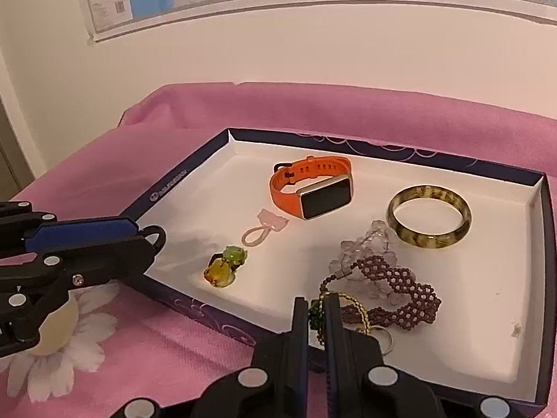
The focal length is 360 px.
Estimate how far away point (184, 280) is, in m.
0.24
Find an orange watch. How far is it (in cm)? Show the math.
Position in the image: (322, 197)
Endpoints: (272, 196), (351, 177)
Size in pixels = √((351 - 272)² + (196 - 177)²) = 81 px
Physical size ≈ 6.2 cm
Depth = focal length · physical size / size in pixels = 360 · 6.2 / 81 = 27.6 cm
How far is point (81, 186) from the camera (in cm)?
37.5
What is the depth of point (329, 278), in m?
0.21
